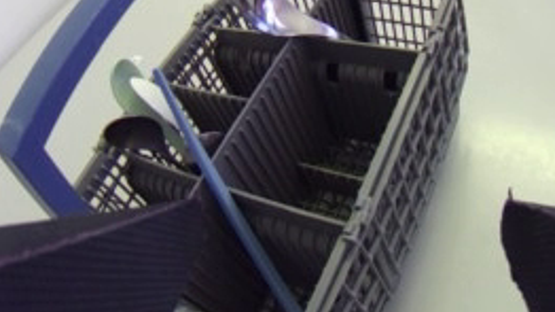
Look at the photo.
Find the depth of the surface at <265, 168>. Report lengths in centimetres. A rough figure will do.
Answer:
26
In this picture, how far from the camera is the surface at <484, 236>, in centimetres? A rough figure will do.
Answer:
27
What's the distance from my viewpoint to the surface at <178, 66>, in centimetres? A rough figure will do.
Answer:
29
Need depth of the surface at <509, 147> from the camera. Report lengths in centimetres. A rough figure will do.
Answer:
30
